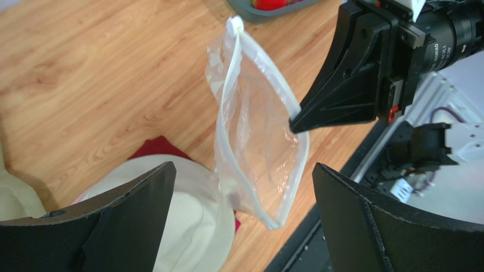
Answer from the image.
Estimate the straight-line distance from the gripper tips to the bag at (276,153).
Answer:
About 14.3 centimeters straight-line.
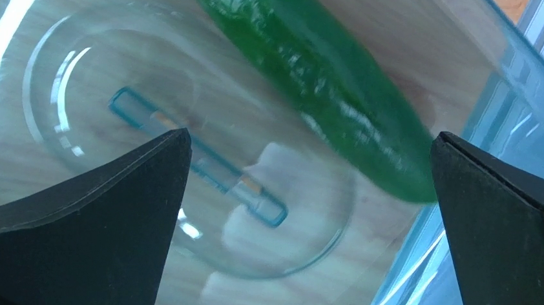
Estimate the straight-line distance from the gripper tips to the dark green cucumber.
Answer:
About 4.4 centimeters straight-line.
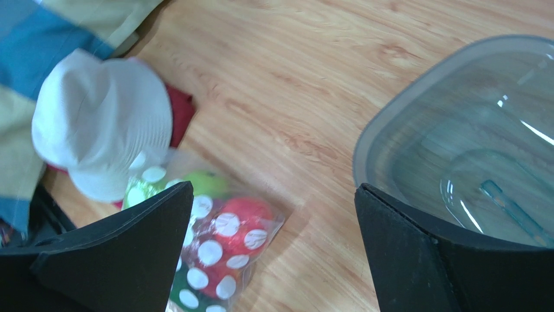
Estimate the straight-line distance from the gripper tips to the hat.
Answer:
About 37.5 centimeters straight-line.
